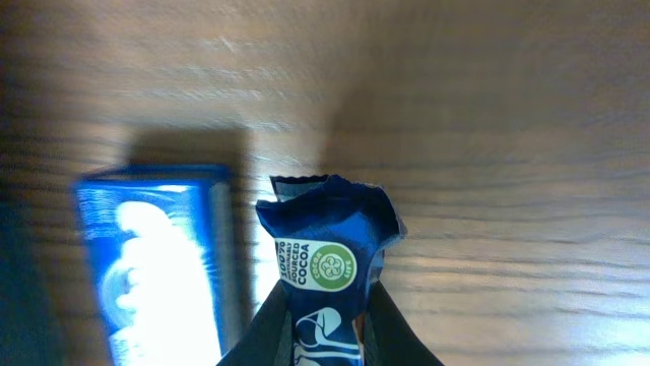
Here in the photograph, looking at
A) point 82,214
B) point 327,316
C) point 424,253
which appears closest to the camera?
point 327,316

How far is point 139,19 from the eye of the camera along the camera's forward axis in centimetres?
9.7

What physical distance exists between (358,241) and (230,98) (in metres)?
0.063

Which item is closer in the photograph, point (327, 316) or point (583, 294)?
point (327, 316)

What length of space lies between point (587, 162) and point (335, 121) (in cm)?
8.2

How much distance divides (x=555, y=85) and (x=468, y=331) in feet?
0.295

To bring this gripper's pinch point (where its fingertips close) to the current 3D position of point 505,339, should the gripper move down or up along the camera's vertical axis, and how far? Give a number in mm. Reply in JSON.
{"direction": "down", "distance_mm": 25}

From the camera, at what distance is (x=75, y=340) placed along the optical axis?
0.427 ft

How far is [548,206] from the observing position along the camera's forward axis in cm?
10.9

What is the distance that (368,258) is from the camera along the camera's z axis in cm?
6.7

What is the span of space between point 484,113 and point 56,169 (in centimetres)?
14.2

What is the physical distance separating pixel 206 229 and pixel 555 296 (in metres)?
0.122

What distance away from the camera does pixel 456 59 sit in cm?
9.7

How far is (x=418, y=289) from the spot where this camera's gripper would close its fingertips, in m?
0.043

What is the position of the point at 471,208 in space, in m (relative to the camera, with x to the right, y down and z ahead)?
(0.050, 0.009, 0.110)

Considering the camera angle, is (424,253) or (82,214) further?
(424,253)

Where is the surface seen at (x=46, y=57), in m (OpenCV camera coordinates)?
(-0.086, -0.038, 0.101)

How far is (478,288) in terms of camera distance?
11.8cm

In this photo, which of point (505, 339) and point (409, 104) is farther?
point (505, 339)

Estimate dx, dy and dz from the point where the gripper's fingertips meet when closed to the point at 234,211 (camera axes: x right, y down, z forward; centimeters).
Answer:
(-3.0, -2.4, 1.8)

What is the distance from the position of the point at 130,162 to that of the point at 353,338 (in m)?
0.091

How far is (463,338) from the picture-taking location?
0.405ft

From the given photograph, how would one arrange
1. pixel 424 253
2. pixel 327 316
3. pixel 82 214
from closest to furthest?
pixel 327 316 → pixel 82 214 → pixel 424 253

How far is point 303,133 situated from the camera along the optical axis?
0.105 m

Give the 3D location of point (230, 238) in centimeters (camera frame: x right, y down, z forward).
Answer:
(-3.1, 1.9, 11.2)

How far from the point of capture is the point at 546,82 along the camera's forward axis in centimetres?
9.8

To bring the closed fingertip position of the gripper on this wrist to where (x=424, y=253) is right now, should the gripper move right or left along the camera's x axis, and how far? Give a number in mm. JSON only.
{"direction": "right", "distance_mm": 36}
